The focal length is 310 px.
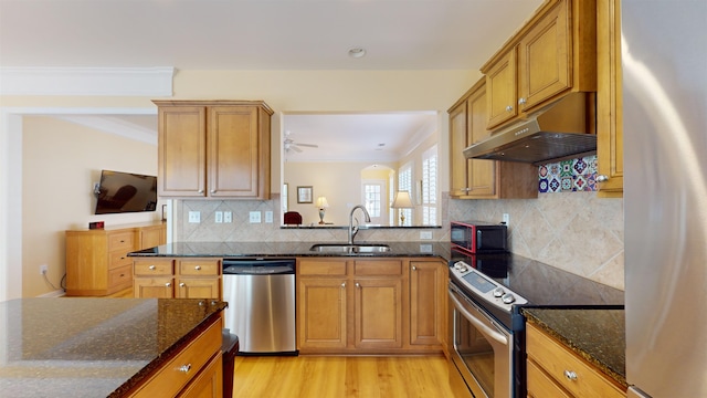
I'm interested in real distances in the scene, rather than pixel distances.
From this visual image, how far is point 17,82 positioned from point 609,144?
15.0 feet

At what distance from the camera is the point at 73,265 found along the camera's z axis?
4.06 m

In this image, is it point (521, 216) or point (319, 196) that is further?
point (319, 196)

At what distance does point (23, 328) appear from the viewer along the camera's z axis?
3.31 ft

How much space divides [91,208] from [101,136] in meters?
1.08

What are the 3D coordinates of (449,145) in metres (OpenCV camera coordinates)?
(0.92, -0.52, 2.96)

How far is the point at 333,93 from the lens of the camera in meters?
3.01

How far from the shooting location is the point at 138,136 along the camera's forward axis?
524 centimetres

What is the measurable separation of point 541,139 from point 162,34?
2.68m

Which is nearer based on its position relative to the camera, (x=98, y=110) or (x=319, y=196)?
(x=98, y=110)

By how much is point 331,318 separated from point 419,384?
783 mm

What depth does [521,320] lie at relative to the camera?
124 cm

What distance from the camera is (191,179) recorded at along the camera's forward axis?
8.75 ft

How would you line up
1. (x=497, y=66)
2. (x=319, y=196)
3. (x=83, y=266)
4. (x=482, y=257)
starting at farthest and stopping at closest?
(x=319, y=196)
(x=83, y=266)
(x=482, y=257)
(x=497, y=66)

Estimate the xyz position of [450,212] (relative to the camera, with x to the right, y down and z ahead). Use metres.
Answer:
(0.94, 0.13, 3.01)

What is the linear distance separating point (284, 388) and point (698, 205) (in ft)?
7.64

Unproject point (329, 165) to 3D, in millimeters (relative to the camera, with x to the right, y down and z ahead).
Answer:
(-647, -918, 8383)

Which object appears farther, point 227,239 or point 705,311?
point 227,239

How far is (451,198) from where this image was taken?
298cm

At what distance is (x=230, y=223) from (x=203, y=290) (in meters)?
0.75

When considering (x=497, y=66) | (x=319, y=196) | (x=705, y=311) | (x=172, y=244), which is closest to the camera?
(x=705, y=311)

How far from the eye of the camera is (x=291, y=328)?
2461 mm

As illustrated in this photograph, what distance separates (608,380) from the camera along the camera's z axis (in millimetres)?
845
